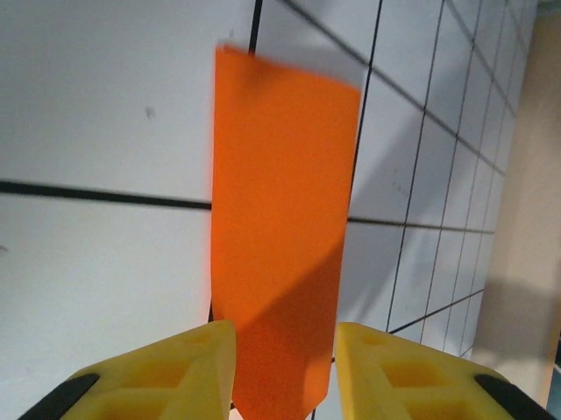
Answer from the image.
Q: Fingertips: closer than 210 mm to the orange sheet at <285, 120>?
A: Yes.
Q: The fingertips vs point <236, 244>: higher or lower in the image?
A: Lower.
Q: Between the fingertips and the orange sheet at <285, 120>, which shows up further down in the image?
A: The fingertips.
